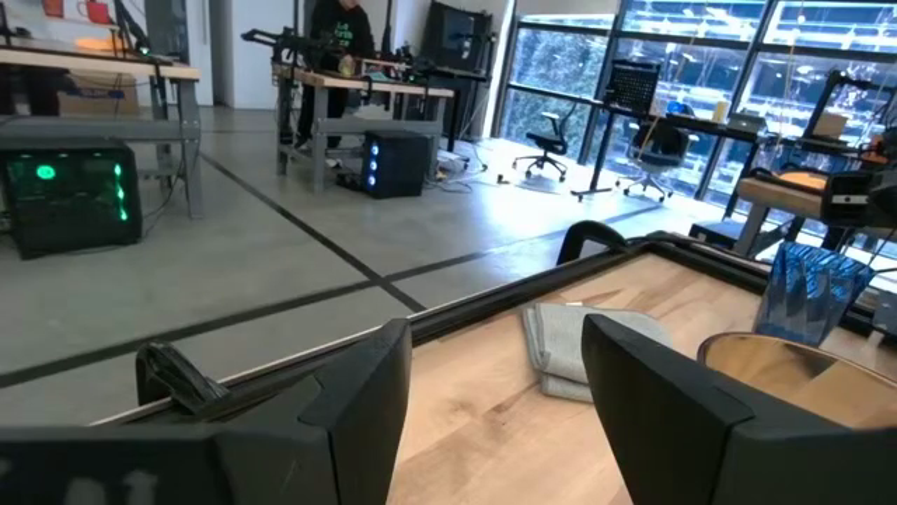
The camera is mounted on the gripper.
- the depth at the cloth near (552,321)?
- ~18.6 inches.
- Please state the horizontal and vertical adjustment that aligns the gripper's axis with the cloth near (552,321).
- Right by 3.6 inches, down by 6.6 inches.
